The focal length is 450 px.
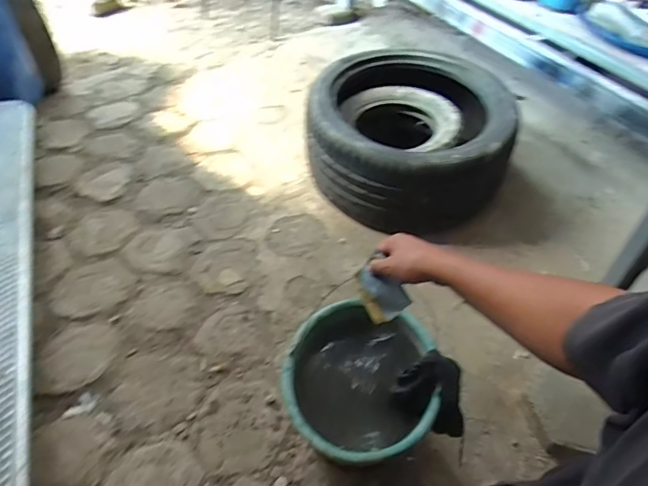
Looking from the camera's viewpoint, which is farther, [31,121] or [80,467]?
[31,121]

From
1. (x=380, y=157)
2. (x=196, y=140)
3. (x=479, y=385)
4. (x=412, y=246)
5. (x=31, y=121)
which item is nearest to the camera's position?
(x=412, y=246)

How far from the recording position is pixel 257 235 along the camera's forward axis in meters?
1.28

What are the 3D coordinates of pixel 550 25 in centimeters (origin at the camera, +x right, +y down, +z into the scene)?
(72.9, -69.9, 141.0)

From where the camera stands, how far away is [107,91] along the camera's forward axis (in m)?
1.78

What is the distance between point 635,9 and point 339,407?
4.298ft

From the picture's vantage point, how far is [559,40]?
1363 millimetres

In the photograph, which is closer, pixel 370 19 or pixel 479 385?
pixel 479 385

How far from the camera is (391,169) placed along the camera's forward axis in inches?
43.31

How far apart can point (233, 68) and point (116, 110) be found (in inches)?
18.08

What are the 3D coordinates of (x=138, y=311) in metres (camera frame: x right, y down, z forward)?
(-0.444, 0.165, 1.116)

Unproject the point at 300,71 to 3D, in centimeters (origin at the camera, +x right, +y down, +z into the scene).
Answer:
(-8.8, -67.5, 178.0)

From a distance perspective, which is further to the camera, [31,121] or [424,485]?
[31,121]

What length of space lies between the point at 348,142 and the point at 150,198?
65.5cm

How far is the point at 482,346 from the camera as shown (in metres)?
1.07

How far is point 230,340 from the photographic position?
42.33 inches

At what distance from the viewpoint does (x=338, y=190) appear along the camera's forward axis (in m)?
1.26

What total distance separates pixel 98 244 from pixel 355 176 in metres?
0.74

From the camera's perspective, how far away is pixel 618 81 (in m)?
1.20

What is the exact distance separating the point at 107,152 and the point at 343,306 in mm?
1067

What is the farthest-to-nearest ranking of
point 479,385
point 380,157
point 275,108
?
point 275,108 > point 380,157 > point 479,385

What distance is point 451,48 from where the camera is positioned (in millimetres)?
2092

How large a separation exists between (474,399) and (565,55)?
105.1 centimetres
